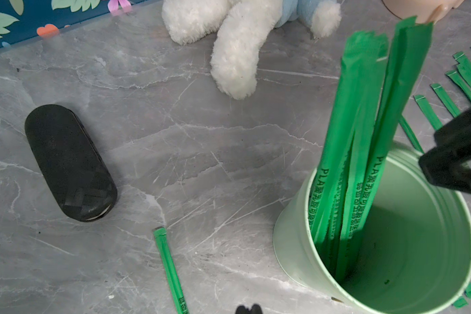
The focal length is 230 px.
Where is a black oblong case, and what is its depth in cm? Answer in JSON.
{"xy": [67, 157], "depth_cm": 27.1}
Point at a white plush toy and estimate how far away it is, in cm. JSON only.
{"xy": [243, 9], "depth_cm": 29.0}
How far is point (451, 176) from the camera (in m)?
0.100
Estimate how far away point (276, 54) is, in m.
0.362
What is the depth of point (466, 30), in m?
0.385
